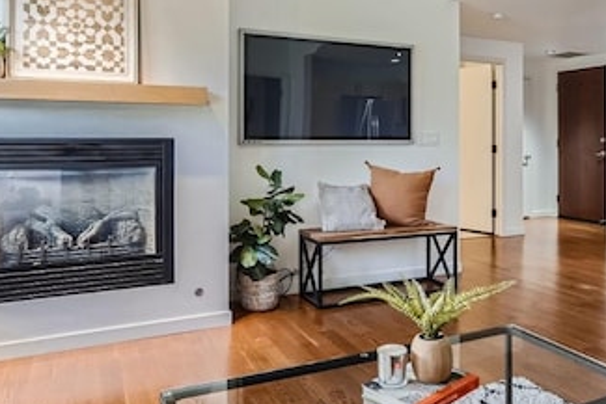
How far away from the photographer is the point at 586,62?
7495 millimetres

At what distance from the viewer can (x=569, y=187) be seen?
7.89 meters

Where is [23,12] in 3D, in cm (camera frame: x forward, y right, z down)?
(306, -141, -98)

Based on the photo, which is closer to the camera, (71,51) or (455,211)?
(71,51)

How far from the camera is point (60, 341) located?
10.9 ft

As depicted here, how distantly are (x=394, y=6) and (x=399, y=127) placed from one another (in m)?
0.96

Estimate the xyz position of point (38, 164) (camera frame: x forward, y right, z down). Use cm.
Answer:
(316, -133, -21)

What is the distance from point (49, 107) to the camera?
10.4ft

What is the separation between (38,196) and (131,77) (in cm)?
77

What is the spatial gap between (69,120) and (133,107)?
0.32 m

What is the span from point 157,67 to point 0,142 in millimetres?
849

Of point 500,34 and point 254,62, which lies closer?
point 254,62

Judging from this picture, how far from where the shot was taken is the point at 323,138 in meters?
4.21

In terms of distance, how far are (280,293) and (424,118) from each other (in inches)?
68.9

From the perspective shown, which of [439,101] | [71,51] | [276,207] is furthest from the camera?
[439,101]

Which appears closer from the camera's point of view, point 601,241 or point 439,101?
point 439,101

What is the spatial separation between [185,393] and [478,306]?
264cm

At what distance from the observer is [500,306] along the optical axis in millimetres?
3807

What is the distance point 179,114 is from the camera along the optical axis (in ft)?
11.2

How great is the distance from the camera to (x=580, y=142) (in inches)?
302

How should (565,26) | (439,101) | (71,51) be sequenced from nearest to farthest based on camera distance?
(71,51) < (439,101) < (565,26)

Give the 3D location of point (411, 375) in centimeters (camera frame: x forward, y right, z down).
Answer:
(171, 32, 49)

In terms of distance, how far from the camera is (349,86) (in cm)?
424
